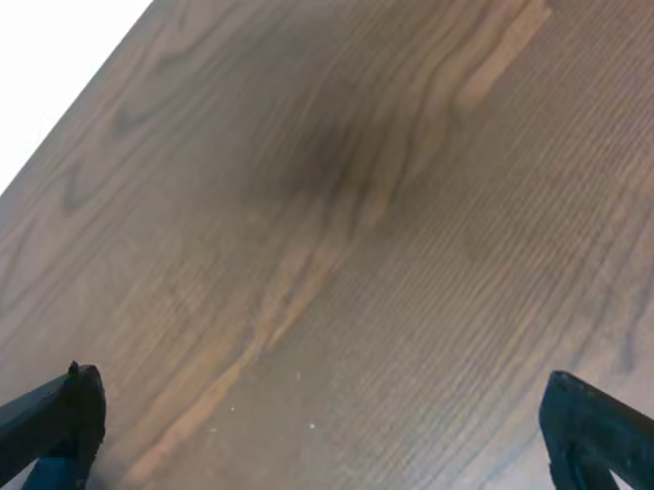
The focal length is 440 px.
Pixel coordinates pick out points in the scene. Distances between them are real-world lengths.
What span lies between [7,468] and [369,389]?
0.840ft

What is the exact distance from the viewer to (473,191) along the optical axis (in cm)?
30.8

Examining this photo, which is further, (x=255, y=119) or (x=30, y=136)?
(x=30, y=136)

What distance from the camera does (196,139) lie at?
399mm

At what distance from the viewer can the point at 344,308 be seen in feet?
1.05

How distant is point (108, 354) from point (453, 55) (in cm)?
37.6

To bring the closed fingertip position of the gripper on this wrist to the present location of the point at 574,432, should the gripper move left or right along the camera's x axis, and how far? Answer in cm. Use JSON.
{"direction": "right", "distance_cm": 4.8}

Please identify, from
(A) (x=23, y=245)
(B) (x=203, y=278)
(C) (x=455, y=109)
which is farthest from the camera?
(A) (x=23, y=245)

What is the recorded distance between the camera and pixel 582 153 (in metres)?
0.29

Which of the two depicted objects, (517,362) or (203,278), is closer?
(517,362)

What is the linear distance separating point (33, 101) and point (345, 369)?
0.41 meters

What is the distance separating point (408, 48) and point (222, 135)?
0.566 feet

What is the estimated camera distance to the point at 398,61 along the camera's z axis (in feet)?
1.15

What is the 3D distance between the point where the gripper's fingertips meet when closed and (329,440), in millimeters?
232

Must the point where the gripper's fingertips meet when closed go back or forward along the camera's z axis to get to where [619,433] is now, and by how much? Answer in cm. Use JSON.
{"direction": "back", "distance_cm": 2.3}

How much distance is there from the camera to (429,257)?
30.8cm

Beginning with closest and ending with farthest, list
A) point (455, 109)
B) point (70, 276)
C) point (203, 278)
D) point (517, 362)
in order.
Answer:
point (517, 362) < point (455, 109) < point (203, 278) < point (70, 276)

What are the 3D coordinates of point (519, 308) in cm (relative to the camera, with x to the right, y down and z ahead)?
(12.3, 4.0, 28.3)

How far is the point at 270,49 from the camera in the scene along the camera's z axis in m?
0.39

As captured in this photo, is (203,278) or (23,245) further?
(23,245)

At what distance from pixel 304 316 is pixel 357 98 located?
0.582 feet

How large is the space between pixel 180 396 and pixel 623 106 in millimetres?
380

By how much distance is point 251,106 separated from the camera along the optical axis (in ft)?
1.27

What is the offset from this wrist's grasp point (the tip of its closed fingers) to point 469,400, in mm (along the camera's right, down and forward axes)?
(92, 65, 186)

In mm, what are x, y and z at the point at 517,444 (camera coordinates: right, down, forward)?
(115, 121, 268)

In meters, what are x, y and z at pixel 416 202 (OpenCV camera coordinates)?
(0.064, -0.031, 0.320)

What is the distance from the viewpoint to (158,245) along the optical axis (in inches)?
15.28
